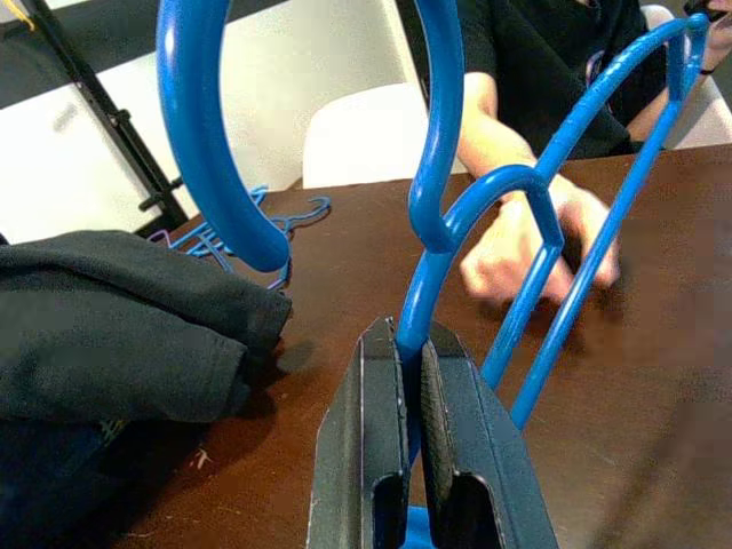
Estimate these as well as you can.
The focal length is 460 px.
the surface at x=9, y=423 depth (from camera) (centimetres): 26.9
the surface at x=161, y=403 depth (from camera) (centimetres): 30.0
the surface at x=105, y=496 depth (from camera) (centimetres): 31.6
the surface at x=380, y=287 depth (from camera) (centimetres): 44.6
the surface at x=411, y=381 depth (from camera) (centimetres): 9.2
the surface at x=40, y=374 depth (from camera) (centimetres): 27.3
